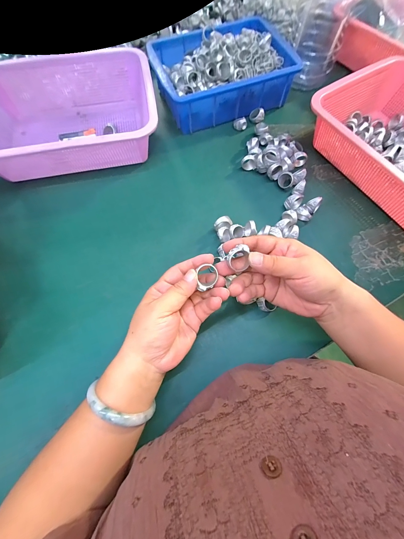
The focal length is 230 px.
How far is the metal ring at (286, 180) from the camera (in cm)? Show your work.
Endpoints: (285, 172), (285, 189)
Actual size ≈ 2.9 cm
Apparent size = 189 − 172 = 17 px
Depth = focal length × actual size / apparent size = 230 × 2.9 / 17 = 39.2 cm
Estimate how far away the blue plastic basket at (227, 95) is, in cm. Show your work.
Endpoints: (159, 92), (296, 53)
Actual size ≈ 27.7 cm
Apparent size = √((296 − 159)² + (92 − 53)²) = 142 px
Depth = focal length × actual size / apparent size = 230 × 27.7 / 142 = 44.9 cm
